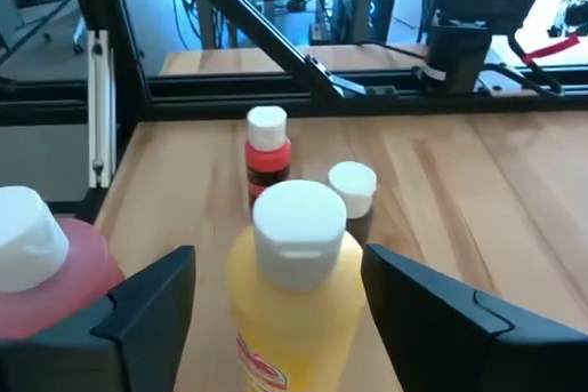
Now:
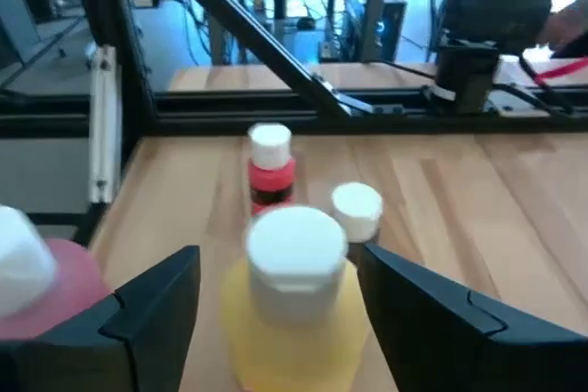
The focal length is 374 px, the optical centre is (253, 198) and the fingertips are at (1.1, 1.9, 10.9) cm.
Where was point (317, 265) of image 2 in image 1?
[321, 233]
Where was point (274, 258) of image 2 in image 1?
[280, 228]
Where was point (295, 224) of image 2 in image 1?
[299, 196]
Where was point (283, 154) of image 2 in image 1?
[280, 136]
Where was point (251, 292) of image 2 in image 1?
[257, 259]
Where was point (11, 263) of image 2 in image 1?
[31, 238]
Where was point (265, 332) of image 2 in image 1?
[271, 296]
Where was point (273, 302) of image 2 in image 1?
[279, 268]
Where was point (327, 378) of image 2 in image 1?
[327, 344]
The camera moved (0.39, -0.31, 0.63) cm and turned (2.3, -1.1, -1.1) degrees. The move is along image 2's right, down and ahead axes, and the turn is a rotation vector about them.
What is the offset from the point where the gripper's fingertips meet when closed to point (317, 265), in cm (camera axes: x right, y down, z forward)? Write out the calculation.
In image 1: (321, 233)
Lens distortion: small
With the camera's turn undone = (321, 233) rotated by (-2.3, 1.1, 1.1) degrees = (328, 250)
Shift in y = 250 - 265 = -15 px
Pixels from centre = 250 - 198 = 52 px
Depth = (focal length · move down - pixels from centre · move ahead) / shift = (374 · (-0.31) - 52 · 0.63) / (-15) = (-115.94 - 32.76) / (-15) = -148.7 / (-15) = 9.9 cm
Right of the camera = (x - centre x) · depth / focal length = (317 - 253) · 9.9 / 374 = 1.7 cm
Down from the camera = (y - centre y) · depth / focal length = (265 - 198) · 9.9 / 374 = 1.8 cm
Offset = (right, down, depth) - fingertips = (1.7, 1.8, 9.9) - (1.1, 1.9, 10.9) = (0.6, -0.1, -1.0) cm
Between the fingers? yes
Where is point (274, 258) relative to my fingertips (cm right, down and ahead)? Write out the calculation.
In image 1: (280, 228)
Lens distortion: small, but there's too little parallax to triangulate reliably
Depth ≈ 9.5 cm
Right of the camera = (x - centre x) · depth / focal length = (274 - 253) · 9.5 / 374 = 0.5 cm
Down from the camera = (y - centre y) · depth / focal length = (258 - 198) · 9.5 / 374 = 1.5 cm
Offset = (right, down, depth) - fingertips = (0.5, 1.5, 9.5) - (1.1, 1.9, 10.9) = (-0.6, -0.4, -1.4) cm
Between the fingers? yes
